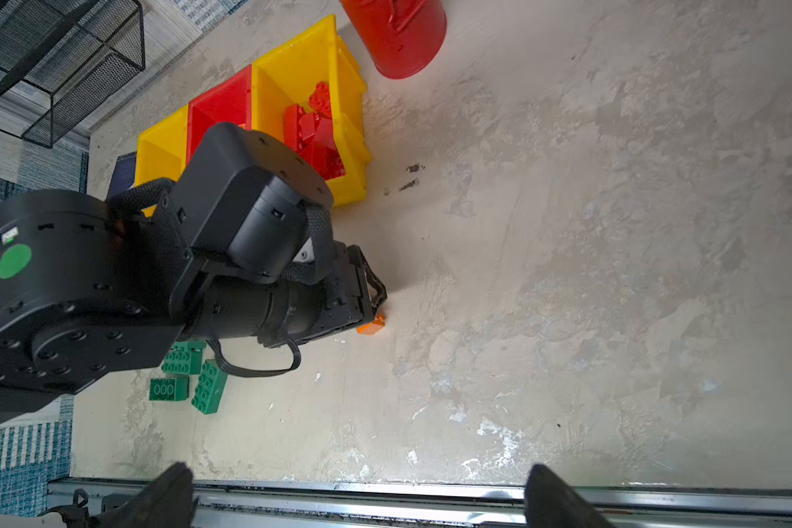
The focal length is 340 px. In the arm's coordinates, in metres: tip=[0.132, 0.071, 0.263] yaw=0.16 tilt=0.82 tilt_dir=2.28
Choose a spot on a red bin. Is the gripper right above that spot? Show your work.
Red bin: pixel (399, 28)
Where the gripper would land: (489, 408)
Offset right in the picture ≈ -0.047 m
Offset up in the picture ≈ 0.346 m
Picture right, in the arm's axes = (cos(yaw), sin(yaw)) = (cos(0.16), sin(0.16)) = (0.987, 0.159)
Picture up, in the arm's axes = (-sin(yaw), cos(yaw)) = (-0.159, 0.987)
Move = offset right · picture right + offset up · picture up = -0.047 · (0.987, 0.159) + 0.346 · (-0.159, 0.987) = (-0.101, 0.334) m
New position = tip + move = (0.132, 0.071) + (-0.101, 0.334) = (0.031, 0.405) m
Length of the move = √((-0.101)² + 0.334²) = 0.349 m
Lined up (within 0.02 m)? 0.349 ≥ 0.02, so no
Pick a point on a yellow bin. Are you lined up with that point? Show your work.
Yellow bin: pixel (312, 59)
Where the gripper would land: (489, 408)
Offset right in the picture ≈ -0.163 m
Offset up in the picture ≈ 0.375 m
Picture right, in the arm's axes = (cos(yaw), sin(yaw)) = (cos(0.16), sin(0.16)) = (0.987, 0.159)
Picture up, in the arm's axes = (-sin(yaw), cos(yaw)) = (-0.159, 0.987)
Move = offset right · picture right + offset up · picture up = -0.163 · (0.987, 0.159) + 0.375 · (-0.159, 0.987) = (-0.221, 0.344) m
New position = tip + move = (0.132, 0.071) + (-0.221, 0.344) = (-0.089, 0.415) m
Length of the move = √((-0.221)² + 0.344²) = 0.409 m
Lined up (within 0.02 m)? 0.409 ≥ 0.02, so no
